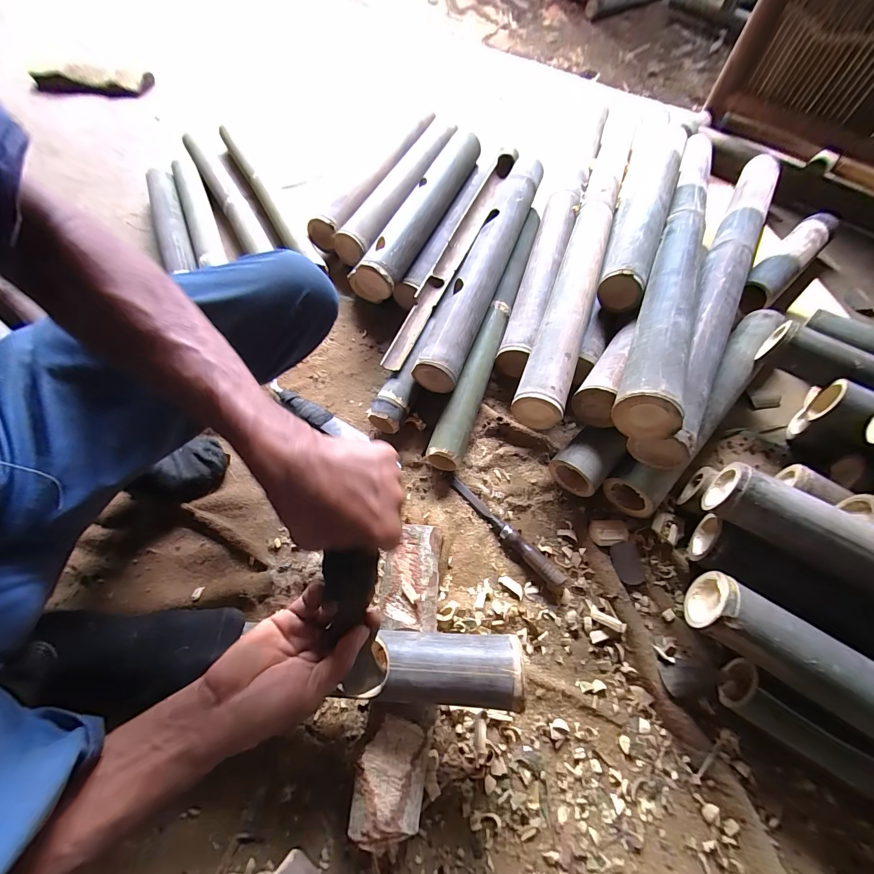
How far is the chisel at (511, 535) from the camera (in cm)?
57.0
